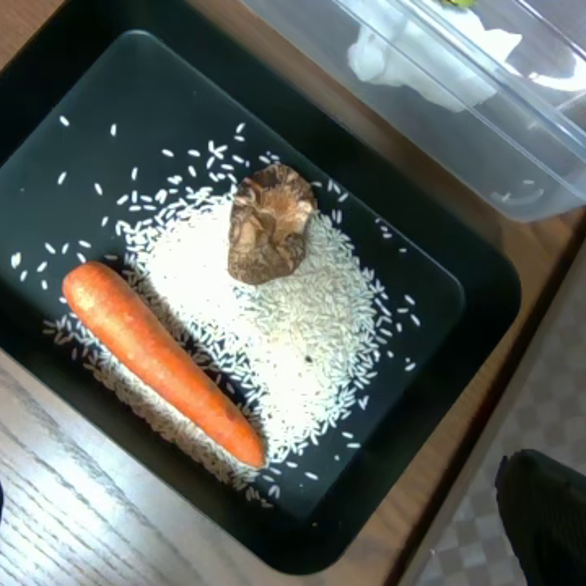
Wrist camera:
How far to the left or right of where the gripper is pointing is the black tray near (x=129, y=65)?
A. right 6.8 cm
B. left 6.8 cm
B
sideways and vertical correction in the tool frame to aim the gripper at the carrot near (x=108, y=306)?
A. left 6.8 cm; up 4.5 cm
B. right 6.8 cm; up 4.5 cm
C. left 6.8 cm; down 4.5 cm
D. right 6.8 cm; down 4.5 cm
C
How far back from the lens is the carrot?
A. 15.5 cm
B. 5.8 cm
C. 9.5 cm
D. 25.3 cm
D
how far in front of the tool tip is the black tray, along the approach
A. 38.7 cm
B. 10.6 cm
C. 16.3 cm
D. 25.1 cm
D
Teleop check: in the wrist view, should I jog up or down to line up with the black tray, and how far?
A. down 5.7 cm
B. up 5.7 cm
B
